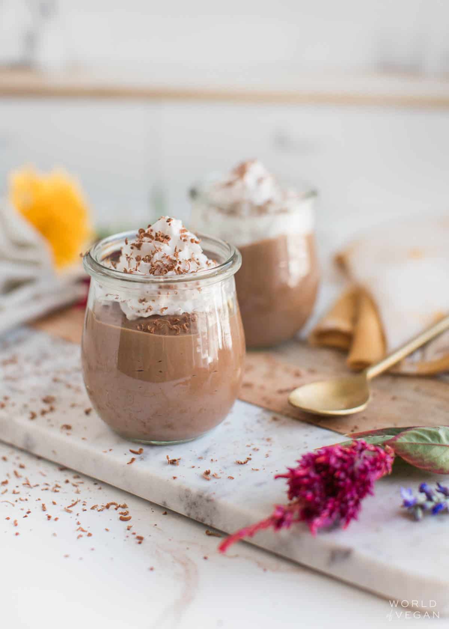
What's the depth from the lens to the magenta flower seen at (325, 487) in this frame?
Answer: 37.4 centimetres
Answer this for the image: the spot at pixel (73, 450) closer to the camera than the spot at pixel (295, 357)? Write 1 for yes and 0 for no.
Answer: 1
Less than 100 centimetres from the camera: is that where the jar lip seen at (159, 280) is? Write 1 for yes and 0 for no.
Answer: 1
